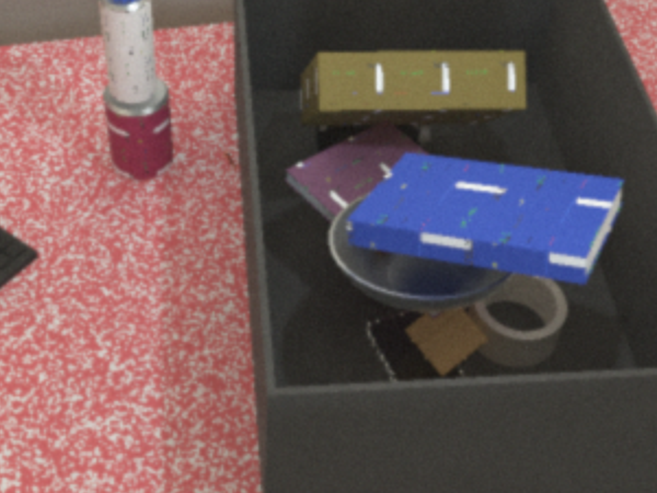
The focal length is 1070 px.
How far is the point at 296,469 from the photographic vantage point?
0.900m

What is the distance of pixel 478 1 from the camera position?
1286 mm

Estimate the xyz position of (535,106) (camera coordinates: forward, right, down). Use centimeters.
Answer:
(136.9, 26.5, -18.0)

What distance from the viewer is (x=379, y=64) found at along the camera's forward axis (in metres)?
1.065

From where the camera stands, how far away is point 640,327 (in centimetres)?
109.7

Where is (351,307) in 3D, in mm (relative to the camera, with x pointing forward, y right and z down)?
(1140, 24, 65)

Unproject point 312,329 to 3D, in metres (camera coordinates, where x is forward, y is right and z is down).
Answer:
(1.119, -0.017, 0.086)

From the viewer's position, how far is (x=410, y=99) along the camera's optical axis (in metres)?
1.070

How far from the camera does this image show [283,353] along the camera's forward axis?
1097 millimetres

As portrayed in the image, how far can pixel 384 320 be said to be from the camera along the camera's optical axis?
1122 mm

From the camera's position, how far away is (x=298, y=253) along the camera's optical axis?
1.186 metres

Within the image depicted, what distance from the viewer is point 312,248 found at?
1.191 meters
